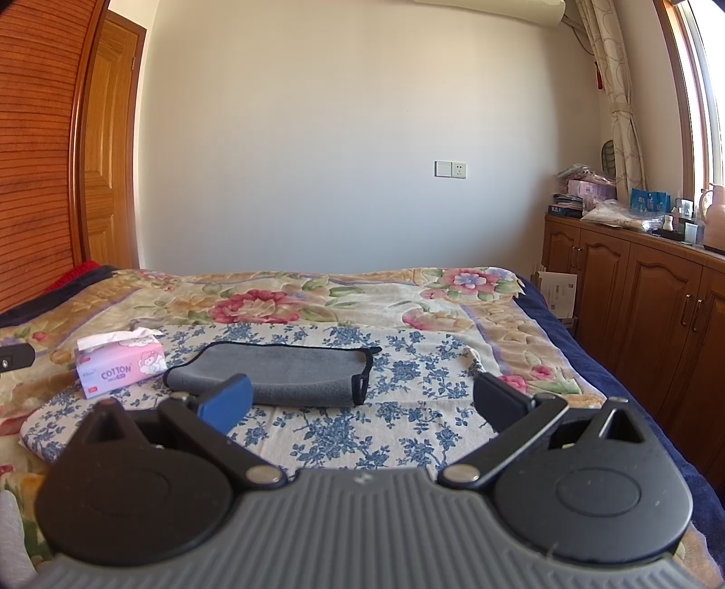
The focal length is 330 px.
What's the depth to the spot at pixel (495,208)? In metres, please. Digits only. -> 1.74
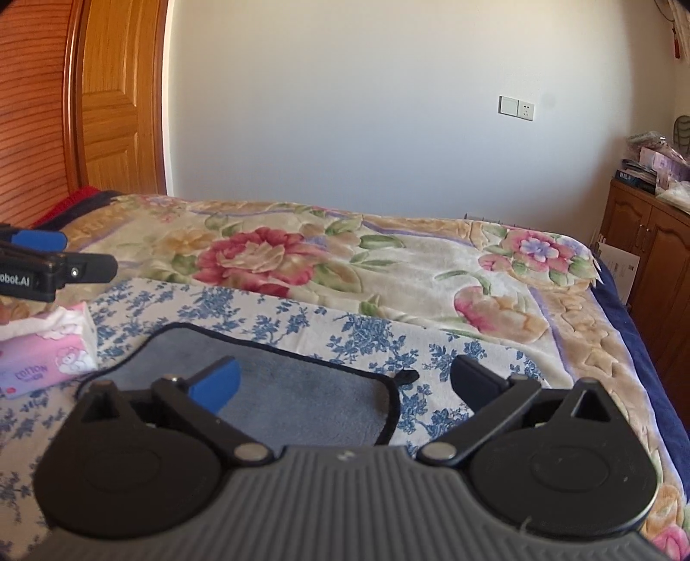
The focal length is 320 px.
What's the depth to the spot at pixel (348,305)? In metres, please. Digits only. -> 0.46
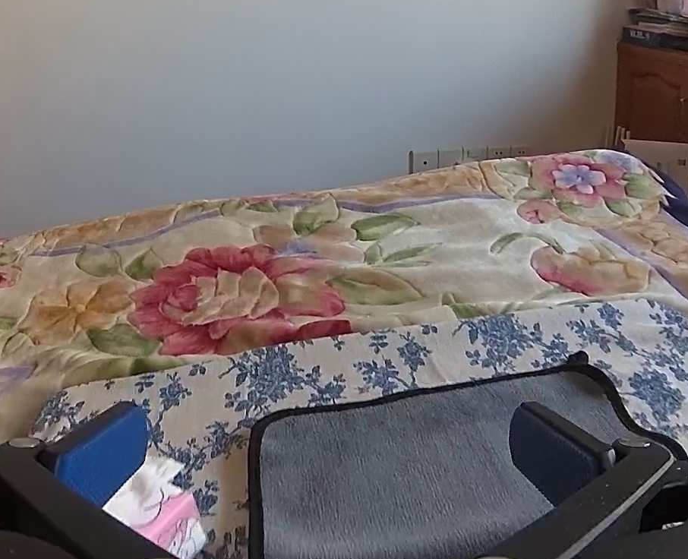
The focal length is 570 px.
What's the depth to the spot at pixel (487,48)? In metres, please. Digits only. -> 1.62
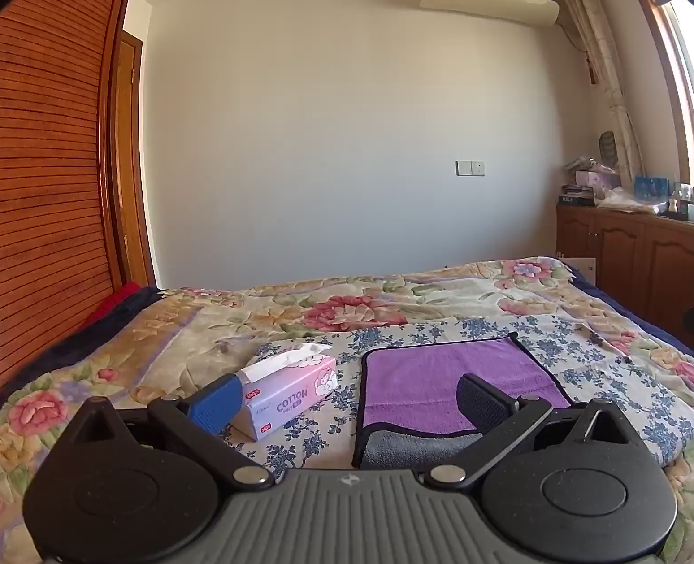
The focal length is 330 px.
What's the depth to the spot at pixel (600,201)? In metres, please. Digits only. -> 1.33
